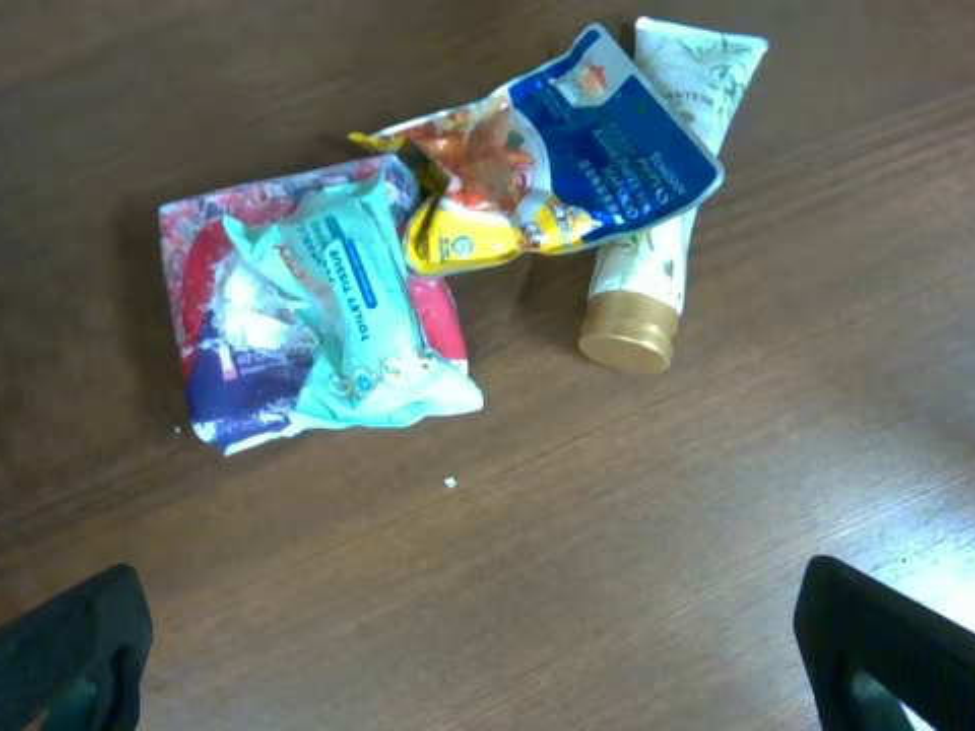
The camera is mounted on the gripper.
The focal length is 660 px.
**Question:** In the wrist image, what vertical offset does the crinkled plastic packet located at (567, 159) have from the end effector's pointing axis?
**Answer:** 2 cm up

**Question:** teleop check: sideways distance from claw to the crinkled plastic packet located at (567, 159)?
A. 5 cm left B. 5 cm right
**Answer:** B

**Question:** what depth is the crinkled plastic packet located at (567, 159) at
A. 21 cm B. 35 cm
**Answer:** B

